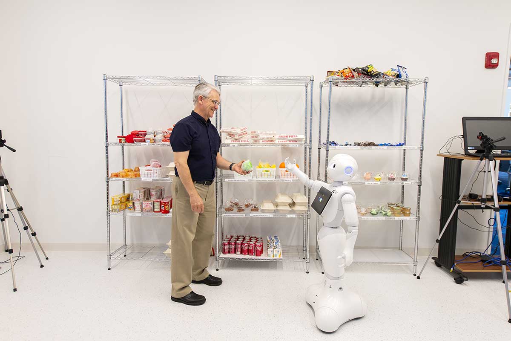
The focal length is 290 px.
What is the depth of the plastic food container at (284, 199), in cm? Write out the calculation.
Edge pixels: (274, 200), (292, 200)
Real size: about 20.5 cm
Size in pixels = 292 - 274 = 18 px
Depth = focal length * real size / size in pixels = 290 * 20.5 / 18 = 330.3 cm
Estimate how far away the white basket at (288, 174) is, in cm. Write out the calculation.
Edge pixels: (279, 177), (296, 177)
Real size: about 18.8 cm
Size in pixels = 296 - 279 = 17 px
Depth = focal length * real size / size in pixels = 290 * 18.8 / 17 = 320.7 cm
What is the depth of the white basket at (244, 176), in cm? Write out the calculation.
Edge pixels: (233, 176), (253, 175)
Real size: about 22.6 cm
Size in pixels = sqrt((253 - 233)^2 + (176 - 175)^2) = 20 px
Depth = focal length * real size / size in pixels = 290 * 22.6 / 20 = 327.7 cm
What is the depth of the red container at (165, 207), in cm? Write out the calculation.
Edge pixels: (166, 198), (166, 214)
Real size: about 18.6 cm
Size in pixels = 214 - 198 = 16 px
Depth = focal length * real size / size in pixels = 290 * 18.6 / 16 = 337.1 cm
